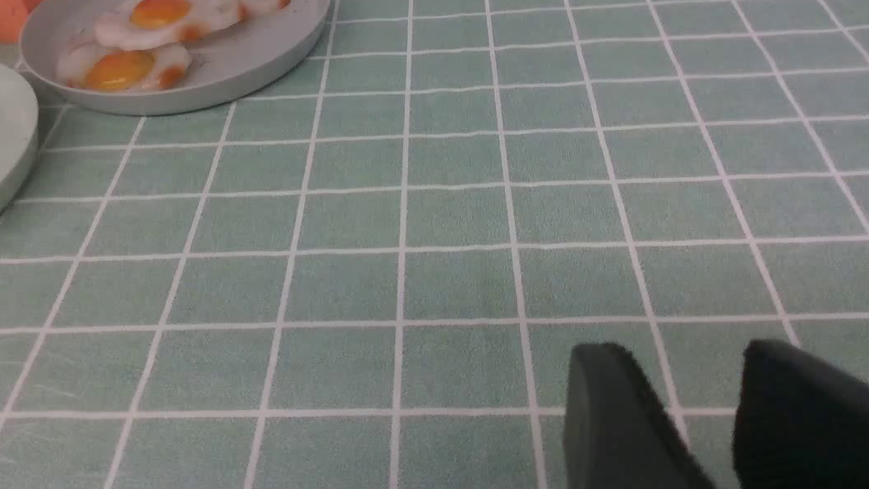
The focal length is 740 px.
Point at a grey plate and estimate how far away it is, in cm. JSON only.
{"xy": [250, 53], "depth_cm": 45.6}
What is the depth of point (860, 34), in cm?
40.6
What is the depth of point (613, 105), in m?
0.386
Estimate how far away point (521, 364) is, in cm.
27.7
